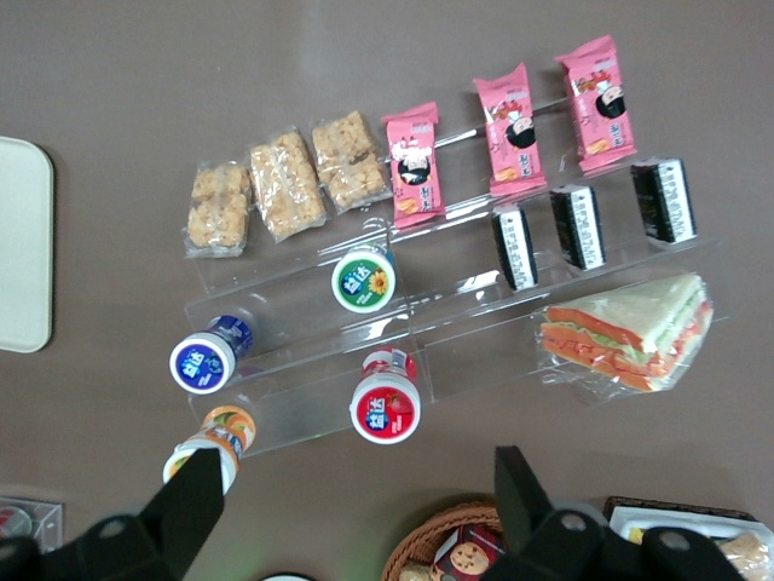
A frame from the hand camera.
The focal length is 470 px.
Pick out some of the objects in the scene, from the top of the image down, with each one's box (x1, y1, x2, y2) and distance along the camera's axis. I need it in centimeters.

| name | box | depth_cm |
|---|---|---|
| pink snack package | [556, 35, 636, 173] | 46.0 |
| pink snack package | [473, 63, 547, 196] | 46.6 |
| clear plastic tiered tray | [185, 102, 724, 456] | 58.1 |
| pink snack package | [382, 103, 445, 229] | 47.7 |
| white tray | [0, 137, 53, 353] | 55.6 |
| clear plastic container | [194, 201, 392, 295] | 57.2 |
| clear plastic container | [185, 258, 409, 378] | 58.6 |
| wrapped sandwich | [539, 274, 714, 391] | 32.4 |
| white plastic bottle | [169, 315, 253, 395] | 42.3 |
| clear plastic container | [0, 496, 63, 553] | 64.7 |
| brown wicker basket | [381, 502, 502, 581] | 62.1 |

